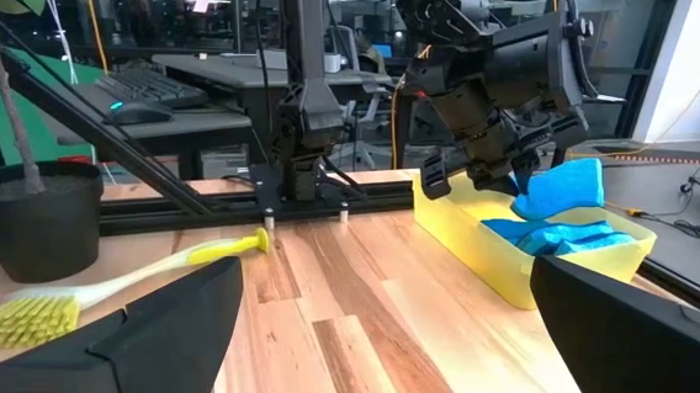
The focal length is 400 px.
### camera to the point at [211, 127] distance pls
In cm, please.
Somewhere near 83.0 cm.

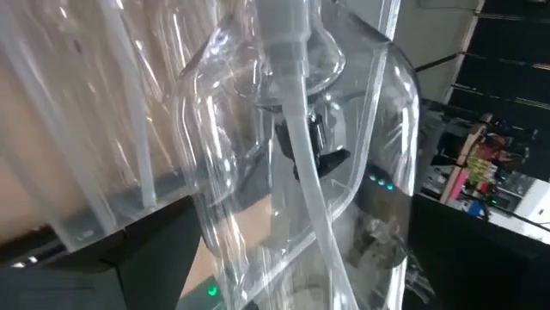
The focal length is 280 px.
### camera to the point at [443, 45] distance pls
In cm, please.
Somewhere near 338.1 cm.

